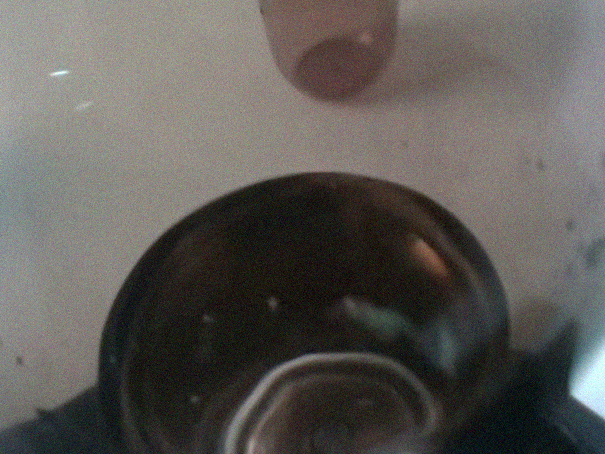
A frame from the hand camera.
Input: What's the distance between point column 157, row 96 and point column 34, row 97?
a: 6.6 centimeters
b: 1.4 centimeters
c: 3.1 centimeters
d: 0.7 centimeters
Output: a: 6.6 centimeters
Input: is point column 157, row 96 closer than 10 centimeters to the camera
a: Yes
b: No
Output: b: No
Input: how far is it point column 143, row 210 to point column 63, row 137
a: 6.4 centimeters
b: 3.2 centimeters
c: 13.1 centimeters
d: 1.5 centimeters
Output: a: 6.4 centimeters
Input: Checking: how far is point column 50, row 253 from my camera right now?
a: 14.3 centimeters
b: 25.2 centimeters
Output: b: 25.2 centimeters
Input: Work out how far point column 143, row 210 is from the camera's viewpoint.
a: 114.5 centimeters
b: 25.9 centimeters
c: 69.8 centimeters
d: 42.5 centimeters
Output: b: 25.9 centimeters
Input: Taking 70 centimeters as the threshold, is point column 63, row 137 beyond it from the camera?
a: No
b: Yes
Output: a: No
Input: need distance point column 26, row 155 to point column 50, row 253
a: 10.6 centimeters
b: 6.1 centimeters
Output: b: 6.1 centimeters
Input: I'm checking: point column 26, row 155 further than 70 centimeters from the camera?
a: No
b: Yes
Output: a: No
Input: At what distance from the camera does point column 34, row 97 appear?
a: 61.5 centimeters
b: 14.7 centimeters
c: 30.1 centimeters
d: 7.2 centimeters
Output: c: 30.1 centimeters
